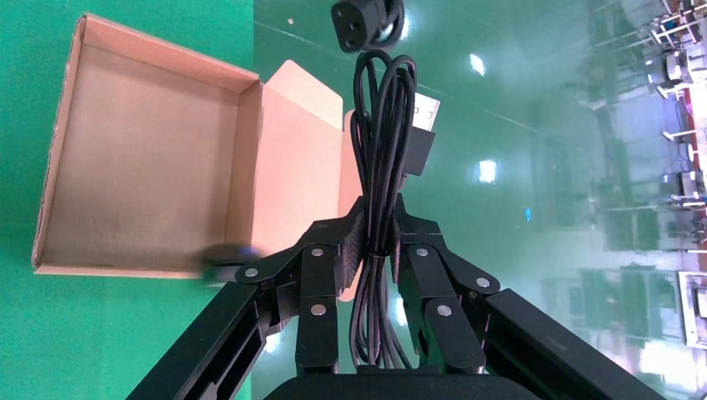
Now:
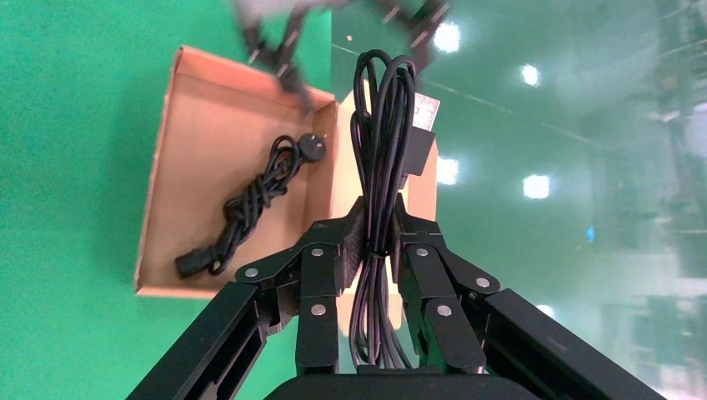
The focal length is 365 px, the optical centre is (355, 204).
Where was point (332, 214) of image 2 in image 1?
[256, 193]
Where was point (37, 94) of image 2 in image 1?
out of view
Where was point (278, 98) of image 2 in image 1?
[198, 75]
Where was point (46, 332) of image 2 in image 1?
out of view
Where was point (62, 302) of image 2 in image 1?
out of view
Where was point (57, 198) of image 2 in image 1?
out of view
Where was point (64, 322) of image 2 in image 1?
out of view
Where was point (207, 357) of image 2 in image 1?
on the gripper
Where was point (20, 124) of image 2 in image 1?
out of view
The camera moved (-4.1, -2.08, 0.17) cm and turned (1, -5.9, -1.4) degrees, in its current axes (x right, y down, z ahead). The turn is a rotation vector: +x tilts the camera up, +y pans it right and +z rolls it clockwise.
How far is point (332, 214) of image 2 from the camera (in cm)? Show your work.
Same point in image 1: (256, 193)
Lens distortion: small
With the camera's turn undone = (256, 193) rotated by (-1, 5.9, 1.4) degrees = (296, 198)
Shift in x = 296 - 332 = -36 px
Pixels from centre = 296 - 355 = -59 px
Depth = (focal length · move right - pixels from centre · move ahead) / shift = (365 · (-4.1) - (-59) · 0.17) / (-36) = (-1496.5 - (-10.03)) / (-36) = -1486.47 / (-36) = 41.3 cm
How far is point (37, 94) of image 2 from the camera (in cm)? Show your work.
Same point in image 1: out of view, so can't triangulate
Estimated depth ≈ 33.2 cm
